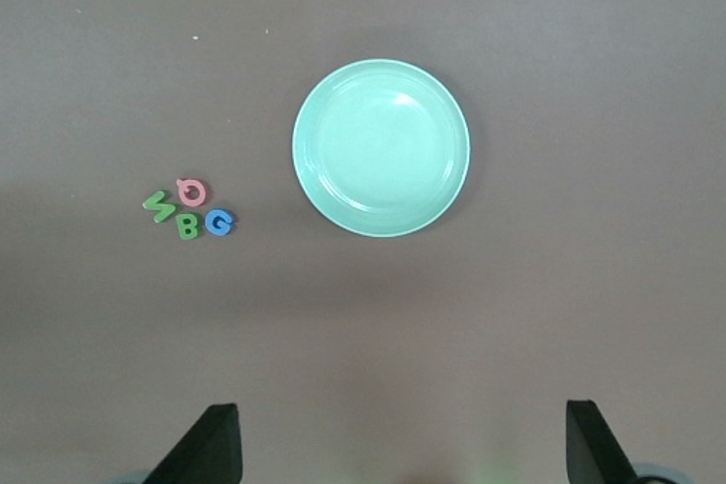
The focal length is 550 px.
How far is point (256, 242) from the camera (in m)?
0.664
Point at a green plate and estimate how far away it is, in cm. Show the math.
Position in the image: (381, 147)
Edges: (293, 148), (471, 148)
Size in the image = 471 - 293 = 178 px
Physical size ~ 19.9 cm
Distance from the camera = focal length * physical size / size in the image = 550 * 19.9 / 178 = 61.5 cm
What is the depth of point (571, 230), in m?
0.652
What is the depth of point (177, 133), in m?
0.641
